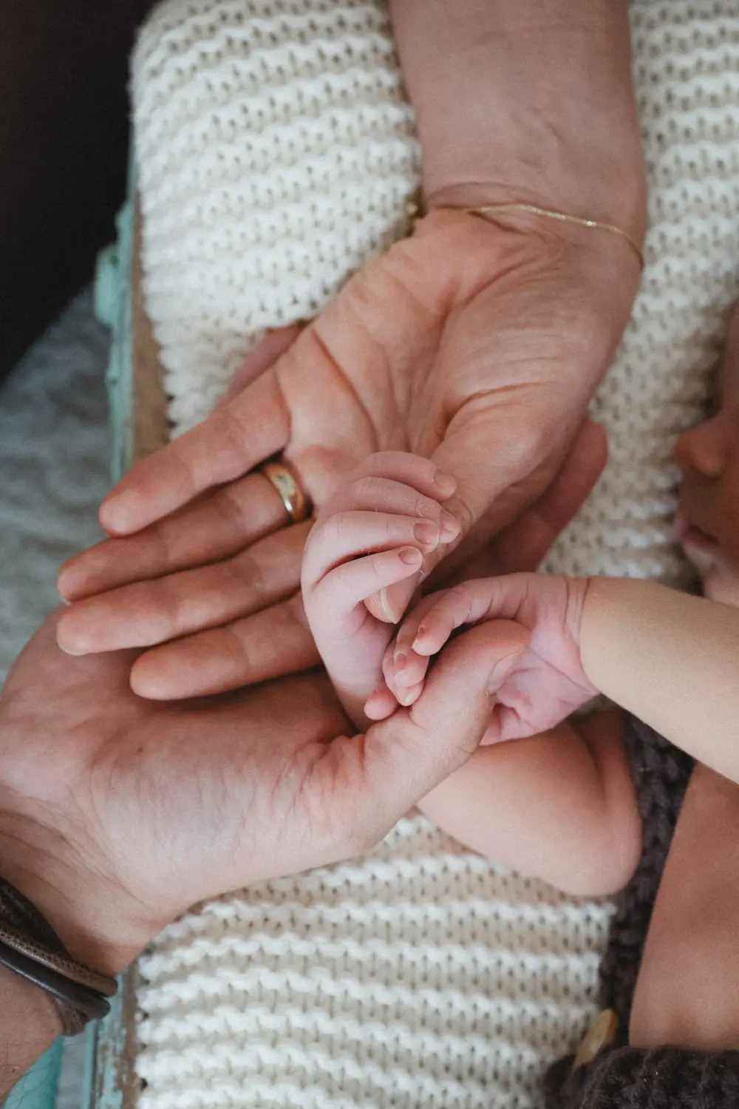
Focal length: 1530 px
In this picture, how far from the camera is the gold chain bracelet at (534,211)?
Its depth is about 38.8 centimetres.
Estimate the distance that separates the gold chain bracelet at (534,211) and pixel (235,282).
Roughly 8.0 centimetres.
depth from camera for pixel (301,707)
It's roughly 37.0 centimetres from the lens.
